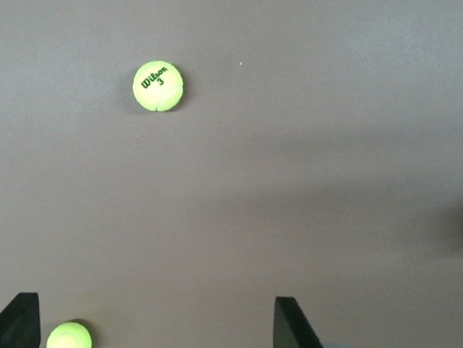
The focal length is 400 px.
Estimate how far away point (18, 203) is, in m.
0.617
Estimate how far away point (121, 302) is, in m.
0.639
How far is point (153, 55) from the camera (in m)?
0.577
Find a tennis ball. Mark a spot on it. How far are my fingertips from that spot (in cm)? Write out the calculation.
Where the fingertips would meet: pixel (157, 319), depth ≈ 16.4 cm
Tennis ball: pixel (156, 80), depth ≈ 52.3 cm
Ahead = object depth - fingertip depth = 52.3 - 16.4 = 35.9 cm
Right of the fingertips ≈ -2.3 cm
Down from the fingertips ≈ -17.7 cm
Total distance = sqrt(ahead^2 + right^2 + down^2) = sqrt(35.9^2 + (-2.3)^2 + (-17.7)^2) = 40.1 cm
